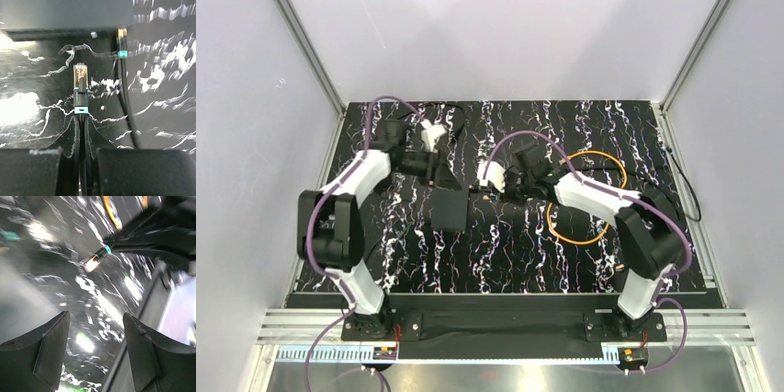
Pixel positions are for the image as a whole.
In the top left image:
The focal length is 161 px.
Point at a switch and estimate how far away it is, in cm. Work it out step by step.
Pixel: (66, 14)
Edges: (0, 20), (134, 20)
Apparent span = 134 - 0 = 134 px
Physical span ≈ 15.9 cm
Distance = focal length * physical span / apparent span = 161 * 15.9 / 134 = 19.1 cm
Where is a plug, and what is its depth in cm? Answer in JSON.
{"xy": [80, 75], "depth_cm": 13.9}
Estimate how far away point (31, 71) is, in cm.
20.5
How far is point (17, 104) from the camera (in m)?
0.204
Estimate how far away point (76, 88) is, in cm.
13.9
